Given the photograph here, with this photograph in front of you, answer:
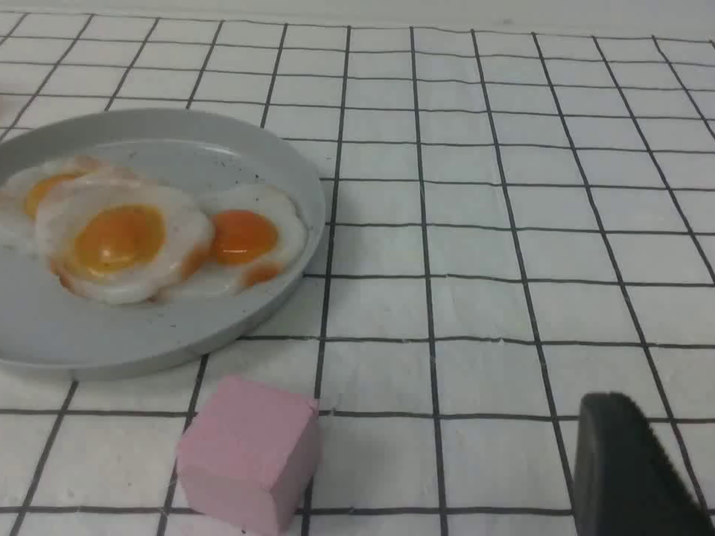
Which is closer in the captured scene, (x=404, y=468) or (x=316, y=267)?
(x=404, y=468)

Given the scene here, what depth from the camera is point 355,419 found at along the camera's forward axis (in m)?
0.263

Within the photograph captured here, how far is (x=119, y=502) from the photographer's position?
0.242m

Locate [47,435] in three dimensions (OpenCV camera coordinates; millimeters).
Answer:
(-115, 63, 261)

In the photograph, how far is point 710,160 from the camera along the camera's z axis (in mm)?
392

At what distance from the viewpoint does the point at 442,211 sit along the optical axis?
35.8cm

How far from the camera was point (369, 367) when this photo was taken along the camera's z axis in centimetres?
28.2

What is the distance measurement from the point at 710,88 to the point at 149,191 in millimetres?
375

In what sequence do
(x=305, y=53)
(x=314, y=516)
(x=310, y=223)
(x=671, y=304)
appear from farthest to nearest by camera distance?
(x=305, y=53), (x=310, y=223), (x=671, y=304), (x=314, y=516)

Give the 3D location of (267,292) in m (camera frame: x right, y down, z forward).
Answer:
(-0.041, 0.011, 0.312)

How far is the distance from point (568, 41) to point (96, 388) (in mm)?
412

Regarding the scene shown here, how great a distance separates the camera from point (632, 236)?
34.3 centimetres

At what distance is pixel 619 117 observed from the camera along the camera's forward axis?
1.400 feet

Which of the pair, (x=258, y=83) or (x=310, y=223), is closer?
(x=310, y=223)

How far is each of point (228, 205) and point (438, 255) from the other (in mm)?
110

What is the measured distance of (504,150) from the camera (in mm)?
401

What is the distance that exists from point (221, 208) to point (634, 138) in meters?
0.253
